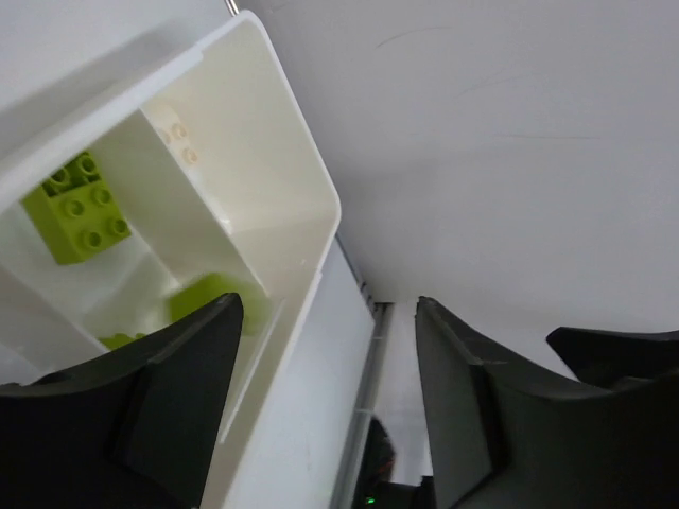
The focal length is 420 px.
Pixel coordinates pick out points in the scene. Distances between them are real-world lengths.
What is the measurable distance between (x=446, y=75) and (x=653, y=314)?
1.415ft

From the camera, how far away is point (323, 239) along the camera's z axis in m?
0.283

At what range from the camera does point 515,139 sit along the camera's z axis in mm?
440

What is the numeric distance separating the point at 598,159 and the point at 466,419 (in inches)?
17.64

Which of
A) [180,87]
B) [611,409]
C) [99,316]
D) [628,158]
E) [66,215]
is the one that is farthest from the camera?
[628,158]

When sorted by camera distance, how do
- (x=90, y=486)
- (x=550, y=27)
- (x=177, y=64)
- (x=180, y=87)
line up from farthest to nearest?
(x=550, y=27), (x=180, y=87), (x=177, y=64), (x=90, y=486)

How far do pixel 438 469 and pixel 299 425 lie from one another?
314mm

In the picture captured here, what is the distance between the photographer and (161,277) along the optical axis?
0.845 ft

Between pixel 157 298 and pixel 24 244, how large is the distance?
0.258ft

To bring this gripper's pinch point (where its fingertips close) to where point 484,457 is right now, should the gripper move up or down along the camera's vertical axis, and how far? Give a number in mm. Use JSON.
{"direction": "down", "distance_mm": 18}

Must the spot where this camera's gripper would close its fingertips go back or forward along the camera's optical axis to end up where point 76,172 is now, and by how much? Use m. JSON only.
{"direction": "forward", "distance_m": 0.044}

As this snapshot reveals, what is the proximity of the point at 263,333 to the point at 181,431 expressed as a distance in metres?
0.136

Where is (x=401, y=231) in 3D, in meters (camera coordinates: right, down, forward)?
(0.084, -0.036, 0.564)

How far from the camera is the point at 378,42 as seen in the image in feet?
1.334

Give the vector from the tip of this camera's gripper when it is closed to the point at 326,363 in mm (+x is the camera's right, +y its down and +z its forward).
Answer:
(-9, 99, 310)

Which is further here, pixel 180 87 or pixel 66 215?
pixel 180 87

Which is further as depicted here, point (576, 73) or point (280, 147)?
point (576, 73)

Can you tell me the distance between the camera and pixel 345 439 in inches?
19.09

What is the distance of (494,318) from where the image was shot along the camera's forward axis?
63.9 cm

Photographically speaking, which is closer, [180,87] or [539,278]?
[180,87]

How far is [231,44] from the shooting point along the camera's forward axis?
23.0 cm

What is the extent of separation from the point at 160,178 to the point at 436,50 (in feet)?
1.019

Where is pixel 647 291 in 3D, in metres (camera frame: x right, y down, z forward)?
(0.396, 0.042, 0.530)

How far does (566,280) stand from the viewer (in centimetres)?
55.3

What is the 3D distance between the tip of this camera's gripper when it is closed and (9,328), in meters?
0.124

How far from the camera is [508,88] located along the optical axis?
40.7 centimetres

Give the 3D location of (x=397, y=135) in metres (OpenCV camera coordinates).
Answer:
(0.065, -0.139, 0.469)
